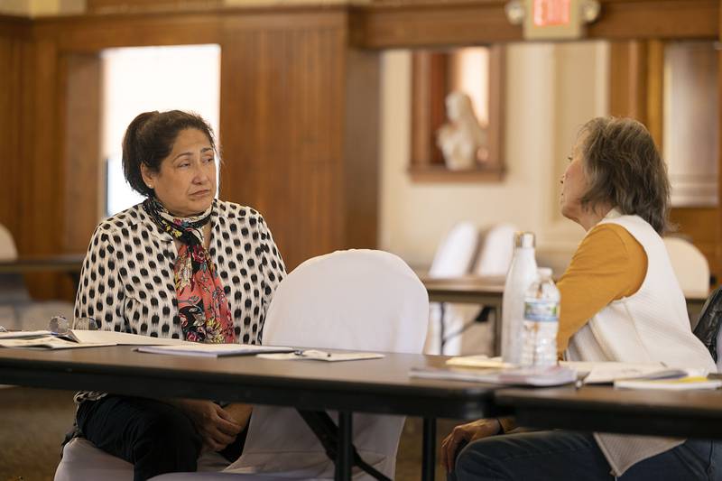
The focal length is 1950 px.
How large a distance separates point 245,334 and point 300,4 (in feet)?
24.7

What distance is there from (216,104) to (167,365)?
1517 cm

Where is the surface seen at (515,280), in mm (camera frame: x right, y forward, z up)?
(269, 3395, -69)

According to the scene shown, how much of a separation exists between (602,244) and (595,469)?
1.90 ft

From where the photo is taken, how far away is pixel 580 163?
4.47 meters

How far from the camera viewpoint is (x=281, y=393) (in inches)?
125

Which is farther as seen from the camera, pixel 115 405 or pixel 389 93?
pixel 389 93

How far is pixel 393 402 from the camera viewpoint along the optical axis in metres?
3.03

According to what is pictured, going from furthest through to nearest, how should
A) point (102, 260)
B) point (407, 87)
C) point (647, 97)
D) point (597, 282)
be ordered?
point (407, 87) → point (647, 97) → point (102, 260) → point (597, 282)

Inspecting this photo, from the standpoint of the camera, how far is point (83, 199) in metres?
14.1

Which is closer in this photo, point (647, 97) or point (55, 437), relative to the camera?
point (55, 437)

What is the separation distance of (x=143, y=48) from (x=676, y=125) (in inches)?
182

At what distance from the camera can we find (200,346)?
12.8 ft

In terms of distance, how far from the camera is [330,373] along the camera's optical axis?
326 cm

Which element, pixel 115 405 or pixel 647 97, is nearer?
pixel 115 405

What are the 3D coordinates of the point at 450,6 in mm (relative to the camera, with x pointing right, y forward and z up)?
(550, 11960, 1431)

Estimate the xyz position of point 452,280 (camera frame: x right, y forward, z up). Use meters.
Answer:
(0.46, 9.86, -0.20)

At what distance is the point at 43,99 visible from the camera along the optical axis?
45.6 feet

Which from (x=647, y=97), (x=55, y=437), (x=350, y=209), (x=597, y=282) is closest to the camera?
(x=597, y=282)

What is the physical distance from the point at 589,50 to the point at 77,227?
4879 mm

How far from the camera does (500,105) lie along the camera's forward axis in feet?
57.0

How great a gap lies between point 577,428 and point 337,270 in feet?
5.33

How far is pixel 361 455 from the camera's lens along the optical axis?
4015 millimetres
